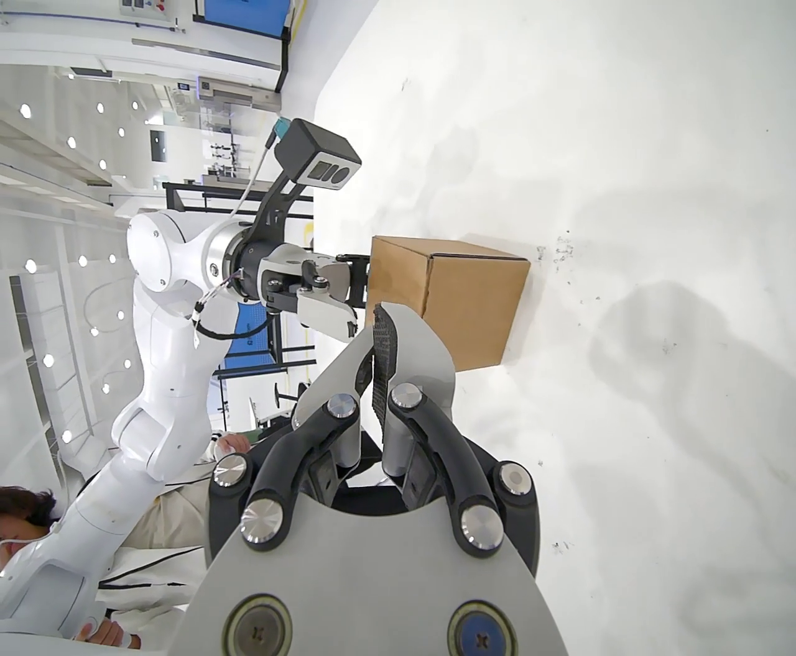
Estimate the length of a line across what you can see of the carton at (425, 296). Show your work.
True size ≈ 11.0 cm
Edges: (369, 282), (513, 319)
Apparent size = √((513 − 369)² + (319 − 282)²) = 149 px
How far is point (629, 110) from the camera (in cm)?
13.4
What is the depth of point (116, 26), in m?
2.47
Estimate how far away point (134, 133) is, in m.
4.08
